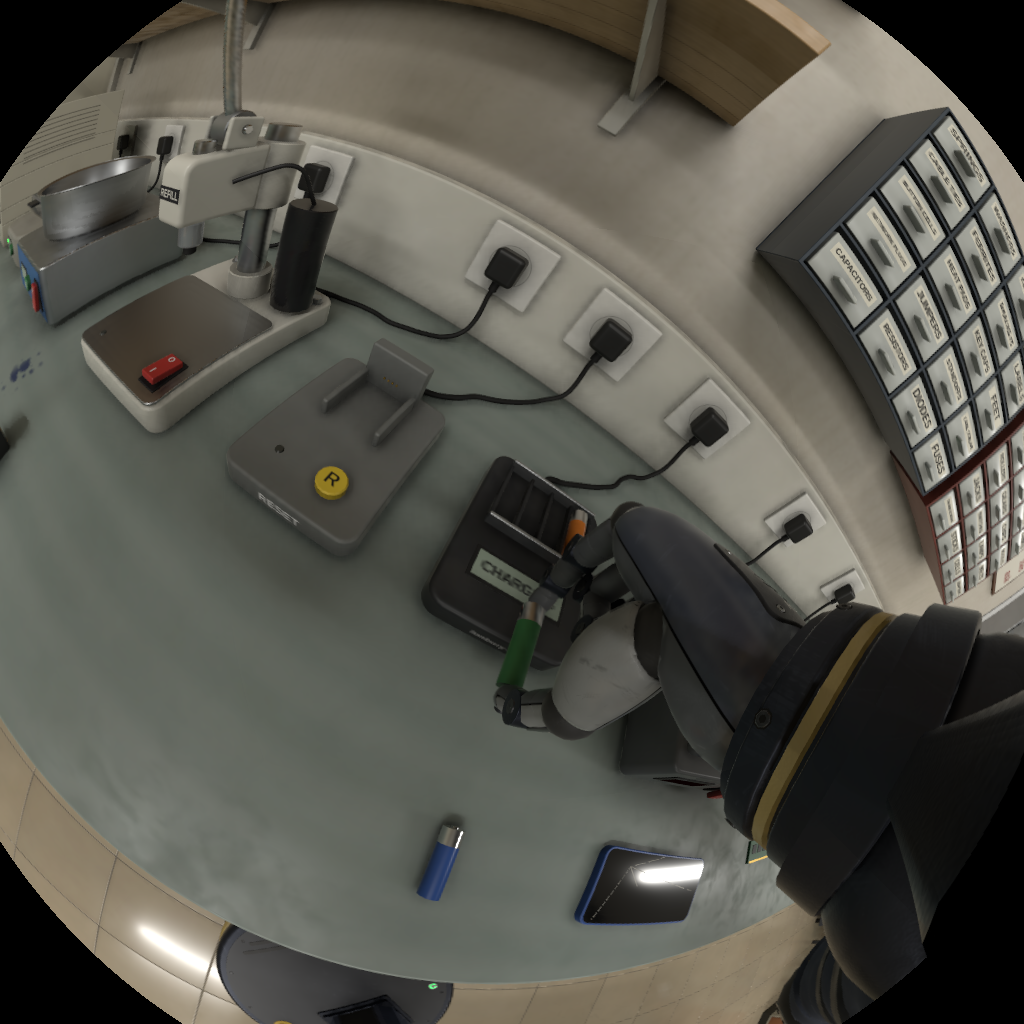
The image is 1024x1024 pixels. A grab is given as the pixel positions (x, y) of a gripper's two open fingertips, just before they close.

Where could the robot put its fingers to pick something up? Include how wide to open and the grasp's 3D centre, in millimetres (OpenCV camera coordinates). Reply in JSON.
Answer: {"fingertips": [[410, 851], [463, 865]], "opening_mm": 34, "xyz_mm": [-42, 197, 139]}

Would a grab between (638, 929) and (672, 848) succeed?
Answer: Yes

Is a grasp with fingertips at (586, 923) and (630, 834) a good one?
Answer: No

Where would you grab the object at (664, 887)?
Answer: [[628, 933], [661, 842]]

